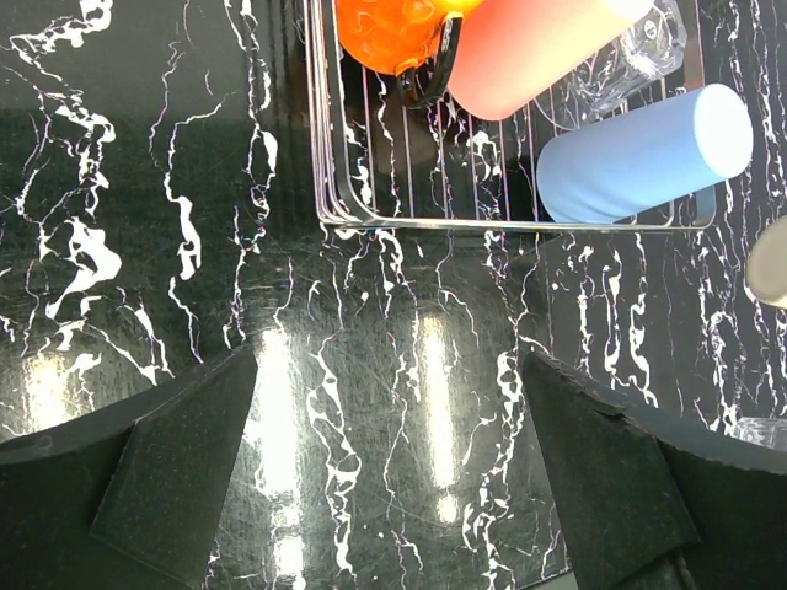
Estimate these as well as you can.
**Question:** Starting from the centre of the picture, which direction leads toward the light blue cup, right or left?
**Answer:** Right

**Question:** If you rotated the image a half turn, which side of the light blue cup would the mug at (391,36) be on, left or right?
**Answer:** Right

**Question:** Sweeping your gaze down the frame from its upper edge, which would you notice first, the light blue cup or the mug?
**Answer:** The mug

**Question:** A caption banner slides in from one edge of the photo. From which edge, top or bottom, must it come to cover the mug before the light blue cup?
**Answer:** Top

